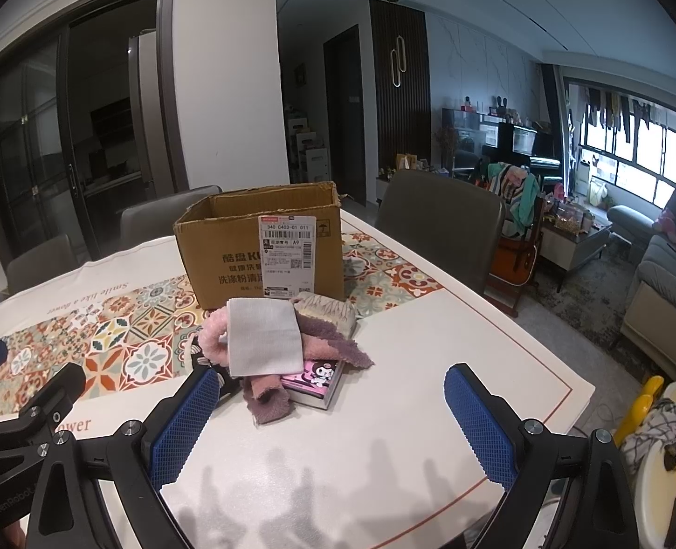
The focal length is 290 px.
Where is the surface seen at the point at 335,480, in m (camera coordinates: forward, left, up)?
(0.203, 0.001, -0.178)

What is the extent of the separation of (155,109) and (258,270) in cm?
151.3

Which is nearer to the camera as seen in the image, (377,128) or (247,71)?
(247,71)

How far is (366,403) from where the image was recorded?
0.901 feet

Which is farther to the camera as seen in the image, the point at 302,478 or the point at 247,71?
the point at 247,71

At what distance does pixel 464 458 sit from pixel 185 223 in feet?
1.384

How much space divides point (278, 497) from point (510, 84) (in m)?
4.507

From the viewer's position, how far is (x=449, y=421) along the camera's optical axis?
0.246 metres

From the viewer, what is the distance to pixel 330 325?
33.9 centimetres

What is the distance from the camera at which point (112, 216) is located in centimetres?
262.0

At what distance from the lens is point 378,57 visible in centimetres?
209.3

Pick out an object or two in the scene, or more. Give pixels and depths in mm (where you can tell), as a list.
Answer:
- table [373, 428]: 248 mm
- white cloth [263, 338]: 274 mm
- open cardboard box [261, 250]: 368 mm
- pink cartoon booklet [315, 380]: 272 mm
- sofa [662, 298]
- high chair tray [655, 498]

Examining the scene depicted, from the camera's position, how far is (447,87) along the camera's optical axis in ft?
8.205

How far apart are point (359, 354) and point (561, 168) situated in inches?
185.13

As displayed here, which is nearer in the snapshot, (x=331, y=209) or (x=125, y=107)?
(x=331, y=209)

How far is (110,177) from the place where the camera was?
2.608 meters

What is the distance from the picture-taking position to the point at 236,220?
34.5cm

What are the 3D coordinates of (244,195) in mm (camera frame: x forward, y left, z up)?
(467, 160, 138)
